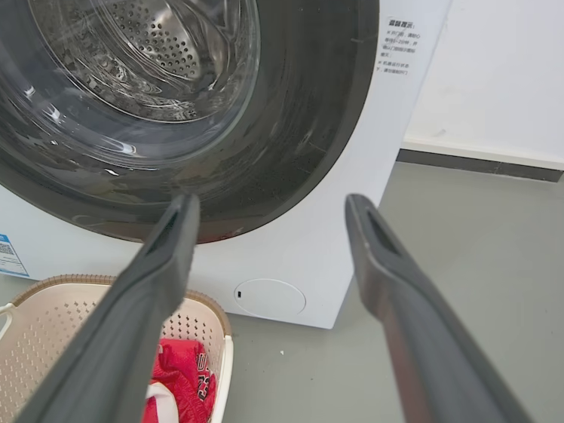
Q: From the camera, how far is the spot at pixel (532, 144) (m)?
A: 1.003
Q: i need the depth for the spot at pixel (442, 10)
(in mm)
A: 302
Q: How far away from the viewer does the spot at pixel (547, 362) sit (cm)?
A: 66.9
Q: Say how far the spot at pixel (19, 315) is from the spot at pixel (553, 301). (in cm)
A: 94.6
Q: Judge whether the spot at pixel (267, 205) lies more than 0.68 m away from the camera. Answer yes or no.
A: no
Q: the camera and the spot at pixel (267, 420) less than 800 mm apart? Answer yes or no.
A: yes
